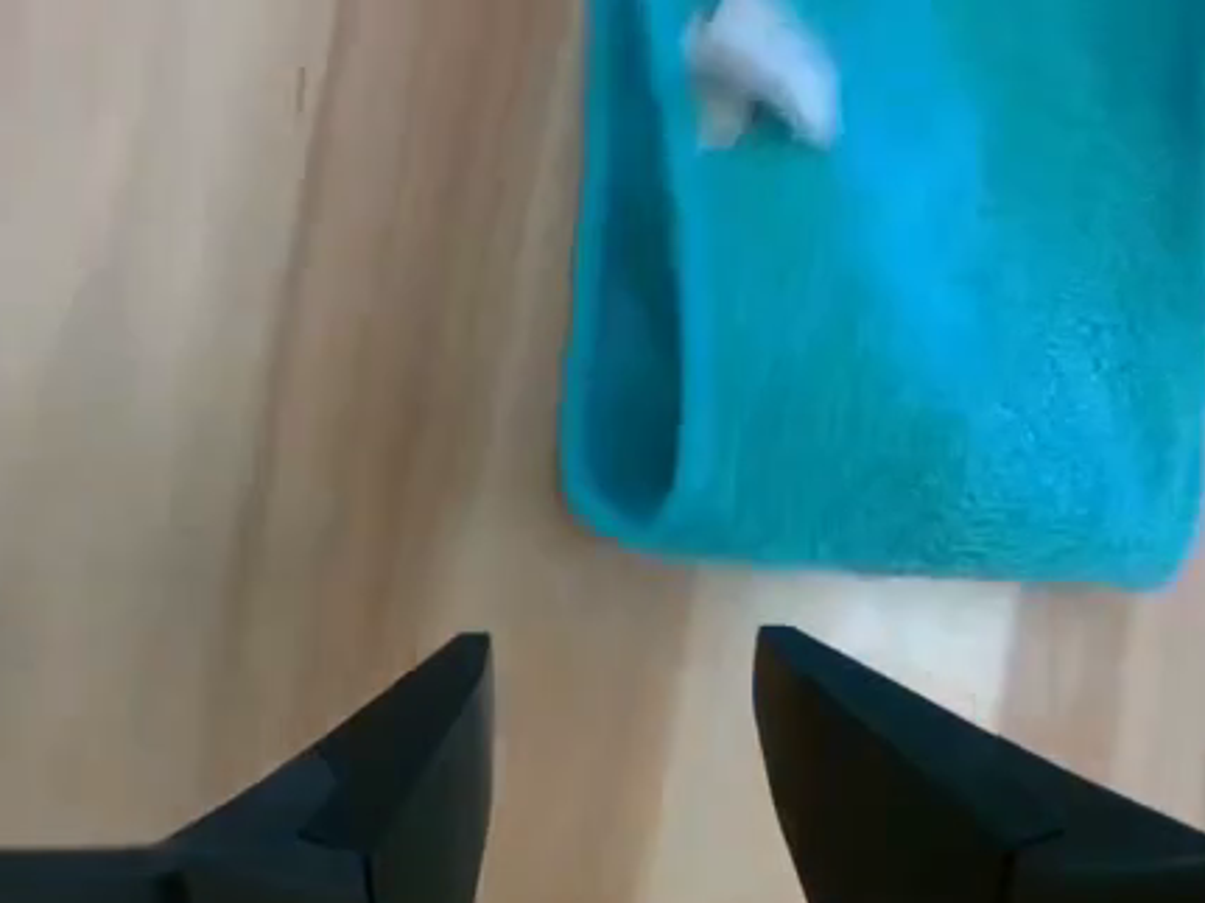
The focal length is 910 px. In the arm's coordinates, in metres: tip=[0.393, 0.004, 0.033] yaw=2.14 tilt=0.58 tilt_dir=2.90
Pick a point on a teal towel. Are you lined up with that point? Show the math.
Teal towel: pixel (893, 350)
Spot straight below the gripper: (494, 642)
Error right in the picture ≈ 0.058 m
Error up in the picture ≈ 0.046 m
Picture right, in the arm's axes = (cos(yaw), sin(yaw)) = (cos(2.14), sin(2.14)) = (-0.539, 0.842)
Picture up, in the arm's axes = (-sin(yaw), cos(yaw)) = (-0.842, -0.539)
Move = error right × picture right + error up × picture up = 0.058 × (-0.539, 0.842) + 0.046 × (-0.842, -0.539) = (-0.070, 0.024) m
Target = tip + move = (0.393, 0.004) + (-0.070, 0.024) = (0.323, 0.028) m
Distance to move = √((-0.070)² + 0.024²) = 0.074 m
Lined up (within 0.02 m)? 0.074 ≥ 0.02, so no
